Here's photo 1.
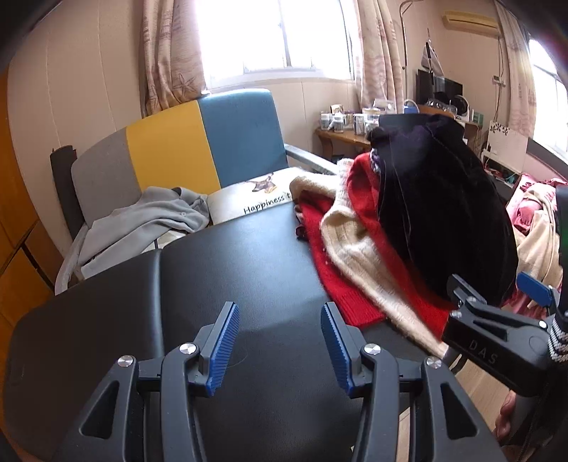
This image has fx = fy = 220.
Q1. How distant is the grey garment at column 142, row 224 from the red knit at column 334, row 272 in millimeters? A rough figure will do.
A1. 707mm.

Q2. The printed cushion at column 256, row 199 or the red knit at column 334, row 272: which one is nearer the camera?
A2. The red knit.

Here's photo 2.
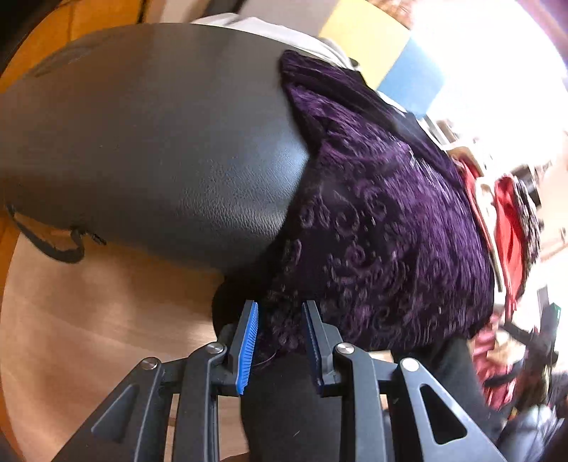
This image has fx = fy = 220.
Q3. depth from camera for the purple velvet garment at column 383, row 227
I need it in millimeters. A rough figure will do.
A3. 153mm.

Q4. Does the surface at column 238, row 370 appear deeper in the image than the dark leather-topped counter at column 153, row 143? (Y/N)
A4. N.

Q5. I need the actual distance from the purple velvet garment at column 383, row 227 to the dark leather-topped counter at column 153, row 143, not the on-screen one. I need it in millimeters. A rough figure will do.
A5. 180mm.

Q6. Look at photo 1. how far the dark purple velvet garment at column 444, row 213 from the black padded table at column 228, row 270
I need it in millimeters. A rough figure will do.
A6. 387mm.

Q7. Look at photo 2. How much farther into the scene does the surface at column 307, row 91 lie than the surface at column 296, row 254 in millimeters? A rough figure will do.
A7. 96mm.

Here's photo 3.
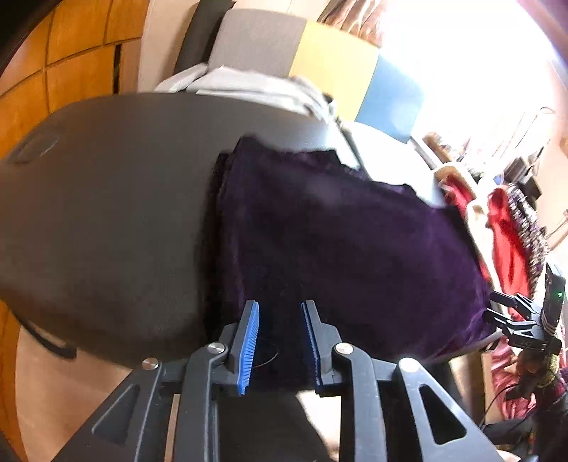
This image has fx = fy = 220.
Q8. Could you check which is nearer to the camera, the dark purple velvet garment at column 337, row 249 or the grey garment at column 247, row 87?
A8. The dark purple velvet garment.

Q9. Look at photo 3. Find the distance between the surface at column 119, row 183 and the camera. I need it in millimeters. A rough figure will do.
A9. 188mm.

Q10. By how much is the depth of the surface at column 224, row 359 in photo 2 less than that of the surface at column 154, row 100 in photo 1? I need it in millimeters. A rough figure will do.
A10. 707mm.

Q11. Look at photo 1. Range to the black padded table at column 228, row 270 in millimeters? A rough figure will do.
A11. 408mm.

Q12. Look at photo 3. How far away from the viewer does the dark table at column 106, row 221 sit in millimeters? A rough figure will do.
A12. 159mm.

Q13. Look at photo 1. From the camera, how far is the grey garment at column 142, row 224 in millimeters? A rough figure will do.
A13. 690mm.

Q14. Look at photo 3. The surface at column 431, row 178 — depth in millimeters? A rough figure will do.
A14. 529mm.

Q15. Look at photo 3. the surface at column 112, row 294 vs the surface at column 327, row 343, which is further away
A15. The surface at column 112, row 294.

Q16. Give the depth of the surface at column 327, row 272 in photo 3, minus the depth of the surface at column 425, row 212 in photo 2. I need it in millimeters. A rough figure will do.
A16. -34mm.

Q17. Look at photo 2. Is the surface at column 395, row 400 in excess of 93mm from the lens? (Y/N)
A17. N.

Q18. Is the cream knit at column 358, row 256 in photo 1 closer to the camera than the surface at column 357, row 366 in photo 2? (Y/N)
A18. N.

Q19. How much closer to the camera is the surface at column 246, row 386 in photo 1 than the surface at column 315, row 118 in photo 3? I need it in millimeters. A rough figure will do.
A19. 209mm.

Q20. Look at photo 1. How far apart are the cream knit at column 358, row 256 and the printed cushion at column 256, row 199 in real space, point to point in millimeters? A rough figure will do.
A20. 509mm.

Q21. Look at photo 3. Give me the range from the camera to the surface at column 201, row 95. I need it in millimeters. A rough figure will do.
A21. 383mm.

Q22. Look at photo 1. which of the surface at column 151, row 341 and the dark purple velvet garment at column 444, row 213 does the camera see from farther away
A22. The surface at column 151, row 341.

